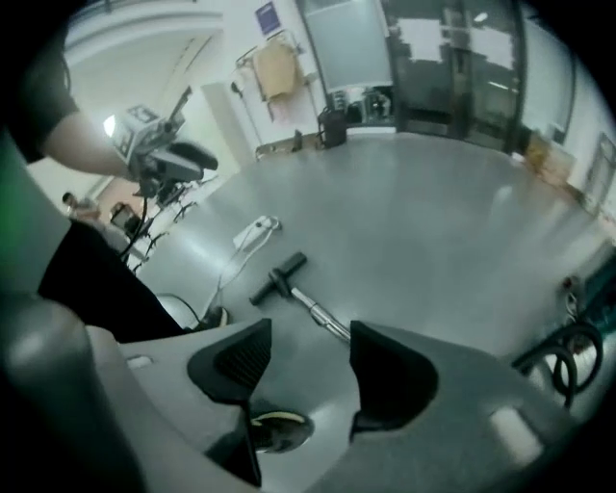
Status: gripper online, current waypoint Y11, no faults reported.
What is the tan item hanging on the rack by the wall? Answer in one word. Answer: Clothing
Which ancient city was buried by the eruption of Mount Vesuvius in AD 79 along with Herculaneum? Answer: Pompeii
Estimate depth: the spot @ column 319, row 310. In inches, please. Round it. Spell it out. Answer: Seventeen inches
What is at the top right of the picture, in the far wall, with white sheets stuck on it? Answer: Dark glass doors
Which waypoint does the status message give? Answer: Waypoint Y11
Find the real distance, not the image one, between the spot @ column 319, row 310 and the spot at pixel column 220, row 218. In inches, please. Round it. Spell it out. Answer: Forty-two inches
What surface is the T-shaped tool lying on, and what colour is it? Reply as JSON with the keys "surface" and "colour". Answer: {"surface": "floor", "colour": "grey"}
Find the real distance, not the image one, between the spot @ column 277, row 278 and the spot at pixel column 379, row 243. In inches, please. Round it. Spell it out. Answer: Sixteen inches
